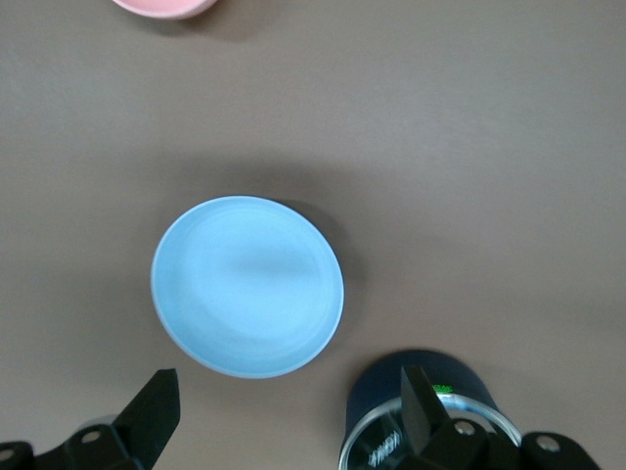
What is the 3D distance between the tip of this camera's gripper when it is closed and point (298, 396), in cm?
29.8

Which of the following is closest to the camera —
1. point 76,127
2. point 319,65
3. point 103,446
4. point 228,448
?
point 103,446

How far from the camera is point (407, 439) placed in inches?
12.50

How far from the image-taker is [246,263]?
405mm

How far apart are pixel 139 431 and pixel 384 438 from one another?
26.0 centimetres

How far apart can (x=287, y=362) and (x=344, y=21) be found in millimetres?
343

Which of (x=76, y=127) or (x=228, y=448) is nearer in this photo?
(x=76, y=127)

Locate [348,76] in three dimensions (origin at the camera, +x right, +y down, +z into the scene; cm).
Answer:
(3.2, -15.1, 35.8)

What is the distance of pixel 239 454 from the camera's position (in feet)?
1.500

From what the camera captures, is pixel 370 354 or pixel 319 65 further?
pixel 370 354

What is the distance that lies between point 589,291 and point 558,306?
0.107 ft

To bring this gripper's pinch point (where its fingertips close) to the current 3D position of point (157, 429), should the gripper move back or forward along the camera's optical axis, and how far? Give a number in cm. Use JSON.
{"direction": "back", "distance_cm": 3.5}

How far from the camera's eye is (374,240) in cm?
38.9

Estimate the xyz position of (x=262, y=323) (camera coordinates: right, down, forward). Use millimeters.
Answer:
(-58, 95, 415)

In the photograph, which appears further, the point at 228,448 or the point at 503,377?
the point at 228,448

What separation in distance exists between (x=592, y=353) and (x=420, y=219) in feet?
0.749

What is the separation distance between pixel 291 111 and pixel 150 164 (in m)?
0.160

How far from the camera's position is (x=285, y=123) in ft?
1.227

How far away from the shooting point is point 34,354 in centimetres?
45.8

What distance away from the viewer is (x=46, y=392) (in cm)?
46.7

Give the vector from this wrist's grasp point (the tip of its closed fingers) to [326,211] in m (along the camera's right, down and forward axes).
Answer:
(0.022, -0.085, 0.225)

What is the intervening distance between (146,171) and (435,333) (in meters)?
0.352

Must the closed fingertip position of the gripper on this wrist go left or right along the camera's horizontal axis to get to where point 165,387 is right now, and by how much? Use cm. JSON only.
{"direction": "left", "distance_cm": 4.3}

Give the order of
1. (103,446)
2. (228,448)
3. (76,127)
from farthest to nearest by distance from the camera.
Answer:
(228,448)
(76,127)
(103,446)

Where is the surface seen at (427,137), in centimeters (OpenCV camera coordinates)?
(10.8, -9.5, 36.2)

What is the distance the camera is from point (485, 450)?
96mm

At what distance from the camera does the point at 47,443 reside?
18.86 inches
